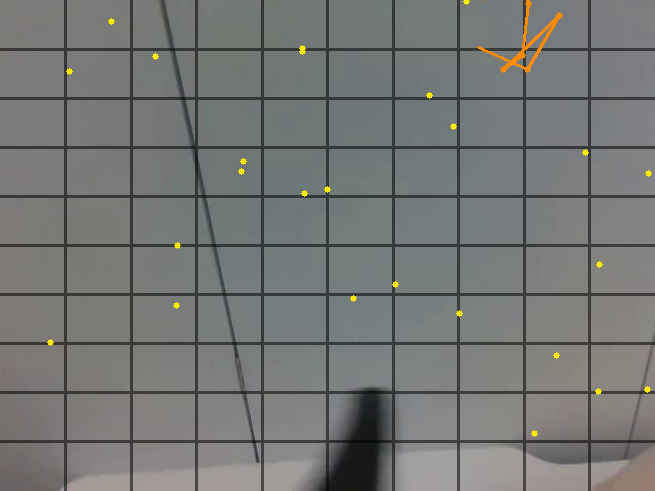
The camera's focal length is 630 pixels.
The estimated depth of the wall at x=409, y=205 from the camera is 524 millimeters.
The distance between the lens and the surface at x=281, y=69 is 463 millimeters.
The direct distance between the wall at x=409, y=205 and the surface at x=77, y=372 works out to 360 millimeters.
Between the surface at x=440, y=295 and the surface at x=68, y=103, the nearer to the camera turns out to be the surface at x=68, y=103.
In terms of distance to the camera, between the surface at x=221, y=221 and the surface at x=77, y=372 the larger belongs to the surface at x=77, y=372.
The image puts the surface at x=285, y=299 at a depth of 572 millimeters.
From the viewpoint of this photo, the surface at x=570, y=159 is 506 millimeters away.
